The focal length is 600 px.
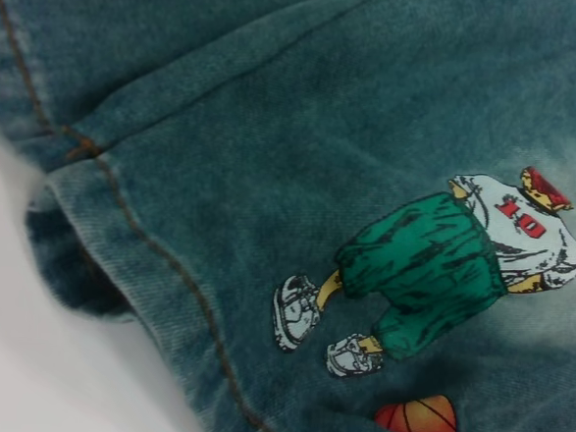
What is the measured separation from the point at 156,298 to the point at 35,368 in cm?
3.8

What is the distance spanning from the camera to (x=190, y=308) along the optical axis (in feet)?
0.565

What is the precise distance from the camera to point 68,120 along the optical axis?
185 millimetres

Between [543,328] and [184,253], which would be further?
[543,328]

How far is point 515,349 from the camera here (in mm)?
233

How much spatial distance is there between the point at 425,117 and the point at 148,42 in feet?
0.378

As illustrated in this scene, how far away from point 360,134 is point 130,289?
111 mm

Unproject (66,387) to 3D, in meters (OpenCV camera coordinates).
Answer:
(-0.062, 0.048, 0.169)

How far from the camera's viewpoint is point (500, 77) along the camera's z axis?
28.0 centimetres

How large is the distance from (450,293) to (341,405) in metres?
0.059

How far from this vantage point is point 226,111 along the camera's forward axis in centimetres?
20.4

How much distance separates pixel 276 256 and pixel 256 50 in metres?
0.073

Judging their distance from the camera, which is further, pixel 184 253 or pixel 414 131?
pixel 414 131

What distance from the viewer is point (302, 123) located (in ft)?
0.727

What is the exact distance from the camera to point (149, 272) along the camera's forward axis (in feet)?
0.555

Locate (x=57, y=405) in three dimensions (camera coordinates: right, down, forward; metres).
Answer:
(-0.064, 0.052, 0.166)

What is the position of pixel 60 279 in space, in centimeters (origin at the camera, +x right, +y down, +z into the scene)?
(-6.6, 1.8, 17.5)

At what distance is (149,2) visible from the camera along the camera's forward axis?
8.34 inches

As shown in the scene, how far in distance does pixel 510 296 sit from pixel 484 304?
0.014 metres

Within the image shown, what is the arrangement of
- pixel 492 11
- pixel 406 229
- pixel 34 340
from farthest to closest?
1. pixel 492 11
2. pixel 406 229
3. pixel 34 340

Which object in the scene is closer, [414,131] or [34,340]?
[34,340]

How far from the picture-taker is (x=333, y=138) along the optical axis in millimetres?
226

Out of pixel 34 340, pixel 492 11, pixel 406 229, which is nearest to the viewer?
pixel 34 340
